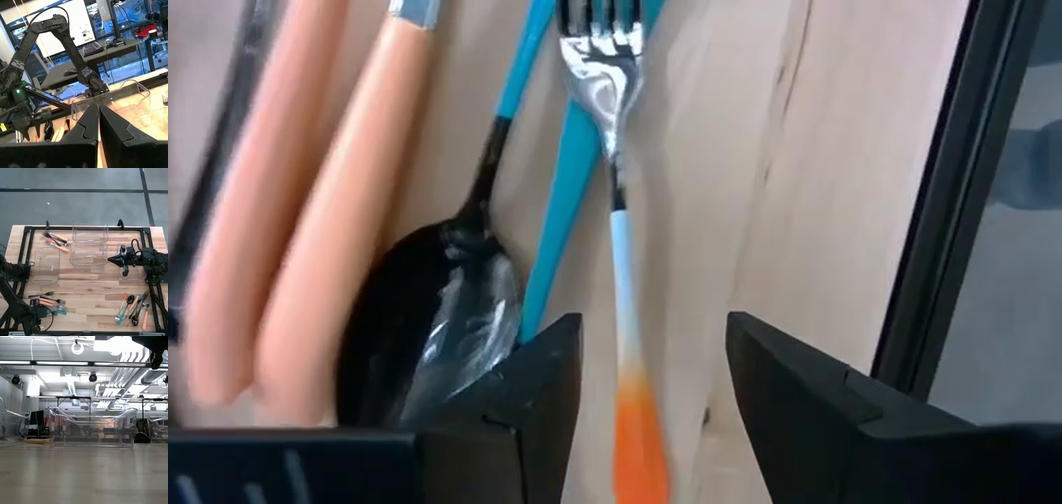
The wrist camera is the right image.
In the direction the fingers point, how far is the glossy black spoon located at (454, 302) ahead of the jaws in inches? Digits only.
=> 0.7
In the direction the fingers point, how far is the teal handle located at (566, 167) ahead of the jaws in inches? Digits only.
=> 1.2
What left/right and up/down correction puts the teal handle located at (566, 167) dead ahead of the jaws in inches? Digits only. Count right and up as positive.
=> (-1.0, 1.4)
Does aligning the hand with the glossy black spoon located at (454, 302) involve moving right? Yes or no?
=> No
